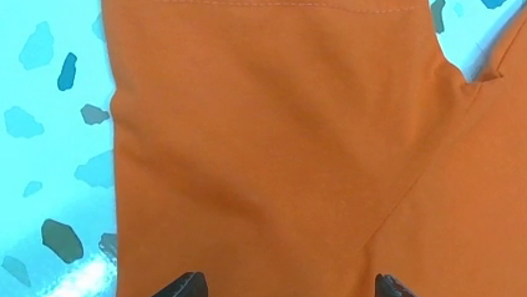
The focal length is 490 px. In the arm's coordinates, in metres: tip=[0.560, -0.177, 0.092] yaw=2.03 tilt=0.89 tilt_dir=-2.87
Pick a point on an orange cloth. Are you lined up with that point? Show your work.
Orange cloth: pixel (305, 151)
Where the gripper would land if lowered straight down: (259, 260)
Gap right in the picture: about 0.021 m
Gap up in the picture: about 0.050 m
Picture right, in the arm's axes = (cos(yaw), sin(yaw)) = (cos(2.03), sin(2.03)) = (-0.443, 0.896)
Picture up, in the arm's axes = (-sin(yaw), cos(yaw)) = (-0.896, -0.443)
Move = gap right * picture right + gap up * picture up = 0.021 * (-0.443, 0.896) + 0.050 * (-0.896, -0.443) = (-0.054, -0.003) m
Target = tip + move = (0.560, -0.177) + (-0.054, -0.003) = (0.506, -0.180) m
Length of the move = sqrt((-0.054)^2 + (-0.003)^2) = 0.054 m
Lined up (within 0.02 m)? 0.054 >= 0.02, so no
